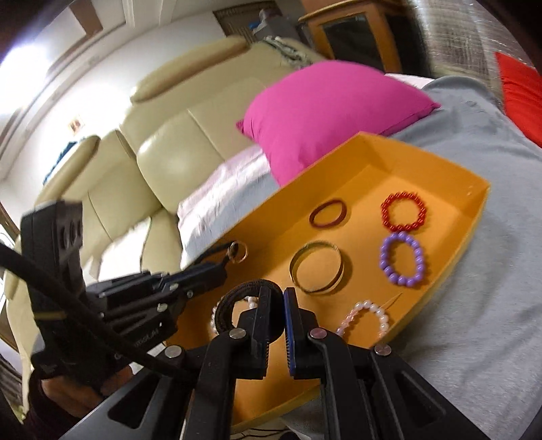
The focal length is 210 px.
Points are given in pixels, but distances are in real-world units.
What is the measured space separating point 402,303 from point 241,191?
34.4 cm

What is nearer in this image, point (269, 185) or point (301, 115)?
point (301, 115)

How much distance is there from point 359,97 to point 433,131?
0.560 ft

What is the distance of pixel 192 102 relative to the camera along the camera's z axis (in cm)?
55.7

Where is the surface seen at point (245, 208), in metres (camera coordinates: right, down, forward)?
(-0.053, -0.055, 0.371)

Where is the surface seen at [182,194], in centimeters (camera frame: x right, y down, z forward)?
(-27.0, -13.0, 55.9)

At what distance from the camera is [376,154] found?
25.8cm

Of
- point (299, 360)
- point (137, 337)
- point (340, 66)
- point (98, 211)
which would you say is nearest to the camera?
point (299, 360)

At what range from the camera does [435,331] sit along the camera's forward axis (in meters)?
0.127

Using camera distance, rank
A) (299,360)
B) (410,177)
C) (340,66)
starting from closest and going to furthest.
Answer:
(299,360)
(410,177)
(340,66)

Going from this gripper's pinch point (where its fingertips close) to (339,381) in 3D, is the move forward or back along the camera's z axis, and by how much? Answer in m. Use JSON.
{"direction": "back", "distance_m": 0.077}

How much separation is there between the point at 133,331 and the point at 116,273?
489 millimetres

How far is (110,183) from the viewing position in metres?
0.595

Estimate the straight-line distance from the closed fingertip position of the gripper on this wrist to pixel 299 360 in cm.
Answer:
6.2

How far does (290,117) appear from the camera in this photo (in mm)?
323

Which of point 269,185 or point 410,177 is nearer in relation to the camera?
point 410,177

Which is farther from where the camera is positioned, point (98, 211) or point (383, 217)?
point (98, 211)

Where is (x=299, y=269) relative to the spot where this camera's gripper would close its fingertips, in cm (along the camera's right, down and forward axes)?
(2.8, -0.1, 10.5)

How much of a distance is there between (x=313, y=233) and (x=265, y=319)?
183mm

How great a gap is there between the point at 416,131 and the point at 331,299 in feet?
1.161

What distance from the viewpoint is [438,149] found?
26.3 cm

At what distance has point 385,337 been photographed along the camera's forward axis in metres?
0.114

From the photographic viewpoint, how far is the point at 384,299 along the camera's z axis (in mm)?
168

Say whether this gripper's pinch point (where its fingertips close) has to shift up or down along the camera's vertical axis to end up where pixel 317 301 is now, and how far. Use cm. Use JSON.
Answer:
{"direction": "down", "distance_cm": 2.7}

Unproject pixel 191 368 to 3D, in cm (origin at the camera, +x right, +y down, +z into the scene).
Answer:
(-3.1, 4.8, 6.1)

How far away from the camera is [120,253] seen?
19.85 inches

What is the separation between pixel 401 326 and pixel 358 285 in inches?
2.80
